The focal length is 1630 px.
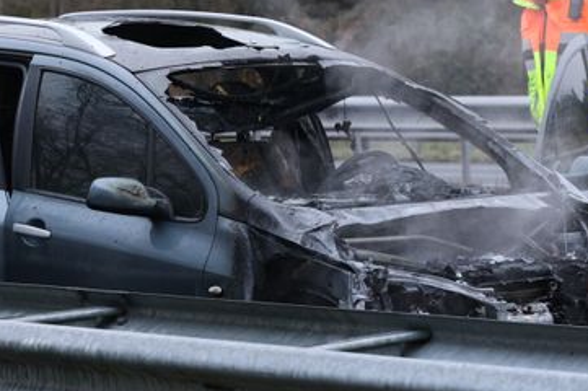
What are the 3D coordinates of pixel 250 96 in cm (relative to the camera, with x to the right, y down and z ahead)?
(-19, -43, 701)

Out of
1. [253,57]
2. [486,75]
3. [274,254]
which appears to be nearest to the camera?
[274,254]

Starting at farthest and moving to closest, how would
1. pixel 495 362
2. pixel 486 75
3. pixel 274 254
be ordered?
1. pixel 486 75
2. pixel 274 254
3. pixel 495 362

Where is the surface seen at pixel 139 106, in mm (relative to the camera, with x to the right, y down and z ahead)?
(-576, -330, 6036)

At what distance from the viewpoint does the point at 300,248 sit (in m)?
5.59

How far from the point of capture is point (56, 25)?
649cm

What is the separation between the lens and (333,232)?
5771 mm

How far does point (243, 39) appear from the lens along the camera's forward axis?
7057 millimetres

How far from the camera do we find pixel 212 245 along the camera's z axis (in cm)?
572

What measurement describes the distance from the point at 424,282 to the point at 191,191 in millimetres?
922

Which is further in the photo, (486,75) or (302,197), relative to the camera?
(486,75)

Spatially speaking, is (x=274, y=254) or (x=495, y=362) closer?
(x=495, y=362)

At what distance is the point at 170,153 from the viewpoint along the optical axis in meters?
5.95

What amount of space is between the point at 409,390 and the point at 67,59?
10.2 ft

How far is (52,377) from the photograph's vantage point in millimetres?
4125

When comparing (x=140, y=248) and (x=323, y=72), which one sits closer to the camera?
(x=140, y=248)

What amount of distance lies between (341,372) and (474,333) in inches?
31.9

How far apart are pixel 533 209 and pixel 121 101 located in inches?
66.1

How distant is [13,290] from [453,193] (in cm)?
229

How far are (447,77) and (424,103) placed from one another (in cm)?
1724

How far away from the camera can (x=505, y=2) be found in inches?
941

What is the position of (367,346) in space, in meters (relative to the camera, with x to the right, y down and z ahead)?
(0.19, 0.40, 4.29)

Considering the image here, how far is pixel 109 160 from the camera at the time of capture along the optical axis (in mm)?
6106
